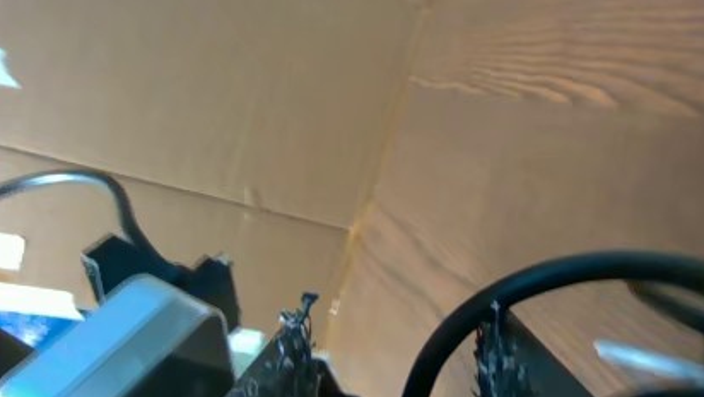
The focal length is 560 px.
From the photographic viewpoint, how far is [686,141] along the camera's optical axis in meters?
0.327

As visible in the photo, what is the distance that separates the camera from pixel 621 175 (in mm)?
375

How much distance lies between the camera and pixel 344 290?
918mm

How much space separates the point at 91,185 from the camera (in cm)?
82.9

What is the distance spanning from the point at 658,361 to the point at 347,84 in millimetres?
645

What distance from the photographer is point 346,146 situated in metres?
0.895

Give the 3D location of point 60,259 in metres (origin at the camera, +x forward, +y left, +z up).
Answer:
(0.848, 0.433, -0.089)

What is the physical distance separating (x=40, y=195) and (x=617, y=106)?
2.546 ft

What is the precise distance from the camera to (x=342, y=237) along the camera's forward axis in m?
0.933

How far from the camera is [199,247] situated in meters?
0.887

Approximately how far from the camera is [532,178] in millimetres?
478

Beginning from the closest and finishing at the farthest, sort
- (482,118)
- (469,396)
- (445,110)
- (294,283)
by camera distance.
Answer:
(469,396), (482,118), (445,110), (294,283)

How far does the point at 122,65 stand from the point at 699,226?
0.747 m

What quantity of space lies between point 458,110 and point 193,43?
40.6 centimetres

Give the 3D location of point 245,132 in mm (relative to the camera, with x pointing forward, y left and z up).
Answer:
(856, 163, 102)

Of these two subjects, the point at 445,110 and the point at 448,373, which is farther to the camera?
the point at 445,110

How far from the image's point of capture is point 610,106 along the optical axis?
1.313 feet

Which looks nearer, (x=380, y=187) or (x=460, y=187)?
(x=460, y=187)

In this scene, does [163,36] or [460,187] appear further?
[163,36]

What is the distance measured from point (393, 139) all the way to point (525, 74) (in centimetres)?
35.8

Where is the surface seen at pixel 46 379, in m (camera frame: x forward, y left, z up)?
(0.106, 0.056, -0.033)

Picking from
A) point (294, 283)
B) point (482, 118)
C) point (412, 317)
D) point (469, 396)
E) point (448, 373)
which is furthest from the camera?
point (294, 283)

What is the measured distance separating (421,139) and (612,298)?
43.0 centimetres
